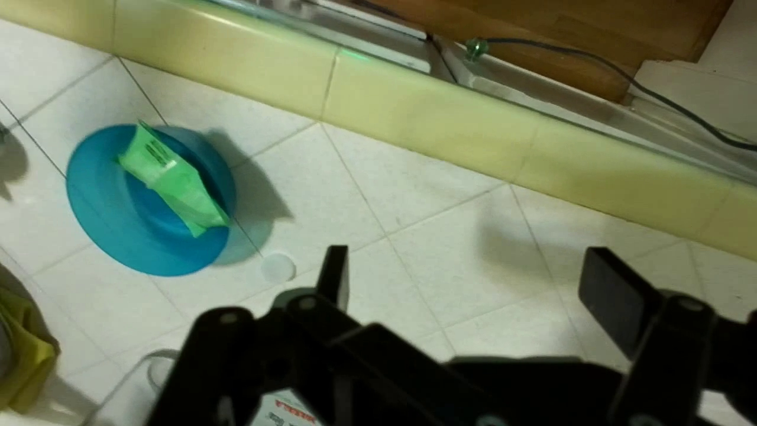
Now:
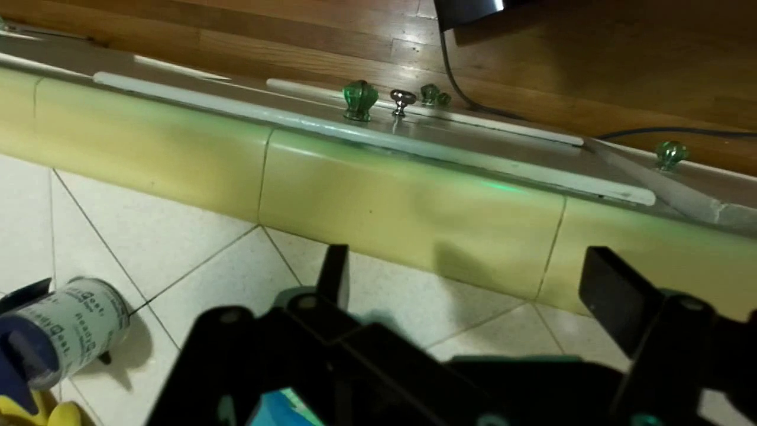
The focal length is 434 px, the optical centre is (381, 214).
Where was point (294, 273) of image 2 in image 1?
[148, 98]
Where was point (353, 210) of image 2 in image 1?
[191, 46]
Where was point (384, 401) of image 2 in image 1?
on the gripper
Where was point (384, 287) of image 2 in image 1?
[219, 110]
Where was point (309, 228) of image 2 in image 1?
[157, 59]
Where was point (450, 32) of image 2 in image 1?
out of view
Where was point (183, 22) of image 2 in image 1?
out of view
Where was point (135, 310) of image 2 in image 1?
[7, 129]
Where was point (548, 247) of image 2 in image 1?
[327, 81]
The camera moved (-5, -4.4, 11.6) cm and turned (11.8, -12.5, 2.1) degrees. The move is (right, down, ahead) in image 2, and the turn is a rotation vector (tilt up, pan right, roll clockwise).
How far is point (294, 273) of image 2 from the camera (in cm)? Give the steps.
Same point in image 1: (148, 98)
Lens distortion: small
With the camera's turn undone = (148, 98) rotated by (-11.8, 12.5, -2.1) degrees = (262, 202)
Shift in y = 202 - 273 = -71 px
Pixels from centre = 202 - 214 = -12 px
Depth = (focal length · move down - pixels from centre · move ahead) / shift = (434 · (-4.4) - (-12) · 11.6) / (-71) = (-1909.6 - (-139.2)) / (-71) = -1770.4 / (-71) = 24.9 cm
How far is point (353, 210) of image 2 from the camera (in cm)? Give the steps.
Same point in image 1: (191, 46)
Lens distortion: small
With the camera's turn undone = (191, 46) rotated by (-11.8, 12.5, -2.1) degrees = (299, 155)
Shift in y = 155 - 210 = -55 px
Pixels from centre = 155 - 214 = -59 px
Depth = (focal length · move down - pixels from centre · move ahead) / shift = (434 · (-4.4) - (-59) · 11.6) / (-55) = (-1909.6 - (-684.4)) / (-55) = -1225.2 / (-55) = 22.3 cm
